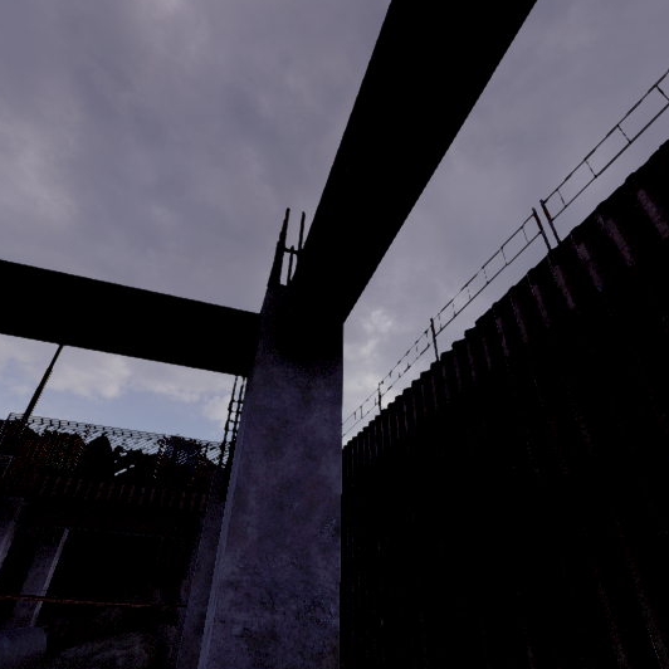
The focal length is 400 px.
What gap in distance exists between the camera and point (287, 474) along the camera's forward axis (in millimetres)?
2300

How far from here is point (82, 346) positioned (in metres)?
2.75

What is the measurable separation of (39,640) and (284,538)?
8239mm

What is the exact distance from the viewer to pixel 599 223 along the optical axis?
245 inches

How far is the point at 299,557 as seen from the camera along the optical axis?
2.10 m

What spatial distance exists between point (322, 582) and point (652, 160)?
1006cm

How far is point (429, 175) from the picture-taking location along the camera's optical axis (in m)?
1.61

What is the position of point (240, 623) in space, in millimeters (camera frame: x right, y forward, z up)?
(-441, 1873, -1336)

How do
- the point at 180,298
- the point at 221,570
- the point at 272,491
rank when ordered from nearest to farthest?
the point at 221,570, the point at 272,491, the point at 180,298

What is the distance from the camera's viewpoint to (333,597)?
6.74ft

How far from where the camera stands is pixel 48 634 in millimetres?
15180

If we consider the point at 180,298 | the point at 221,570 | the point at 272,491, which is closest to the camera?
the point at 221,570

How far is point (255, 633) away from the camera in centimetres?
187

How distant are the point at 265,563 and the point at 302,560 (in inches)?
7.5

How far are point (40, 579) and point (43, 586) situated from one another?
251 mm

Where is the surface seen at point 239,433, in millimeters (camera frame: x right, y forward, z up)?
(-654, 2716, -669)

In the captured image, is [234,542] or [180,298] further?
[180,298]

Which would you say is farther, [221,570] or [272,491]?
[272,491]

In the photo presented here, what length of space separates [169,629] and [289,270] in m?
18.0

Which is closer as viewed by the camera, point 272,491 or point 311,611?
point 311,611

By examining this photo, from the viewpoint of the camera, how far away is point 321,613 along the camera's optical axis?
200 centimetres

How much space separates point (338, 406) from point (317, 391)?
0.17 metres

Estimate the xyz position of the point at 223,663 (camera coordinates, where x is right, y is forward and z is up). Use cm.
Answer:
(-50, 178, -145)
